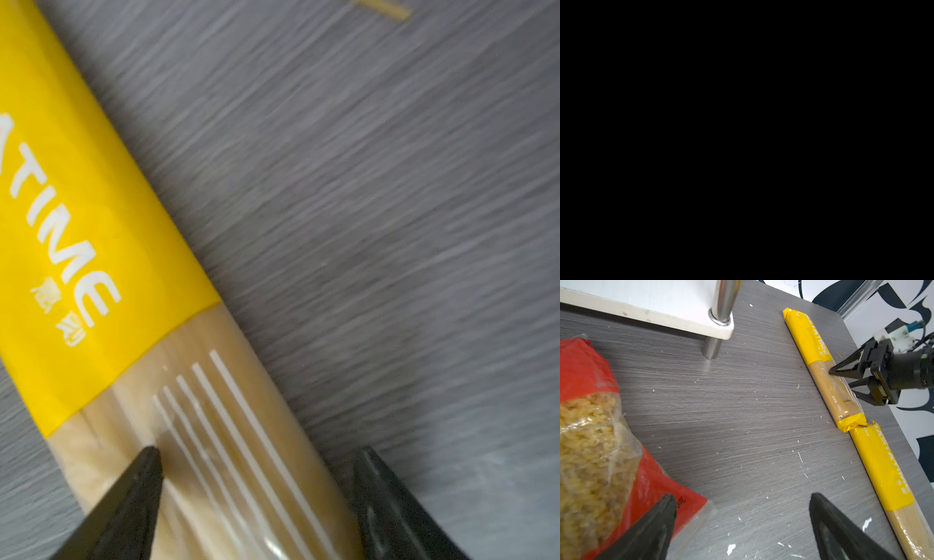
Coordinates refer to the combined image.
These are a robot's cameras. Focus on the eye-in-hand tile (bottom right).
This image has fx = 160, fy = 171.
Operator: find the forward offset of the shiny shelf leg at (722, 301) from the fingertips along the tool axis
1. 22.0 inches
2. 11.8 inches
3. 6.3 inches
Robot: 3. 6.3 inches
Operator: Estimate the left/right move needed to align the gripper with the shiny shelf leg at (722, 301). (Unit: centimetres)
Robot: left 1.9 centimetres
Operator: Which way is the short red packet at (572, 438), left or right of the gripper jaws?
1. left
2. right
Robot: 1. left
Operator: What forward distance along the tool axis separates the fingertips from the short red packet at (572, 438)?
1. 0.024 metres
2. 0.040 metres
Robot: 2. 0.040 metres
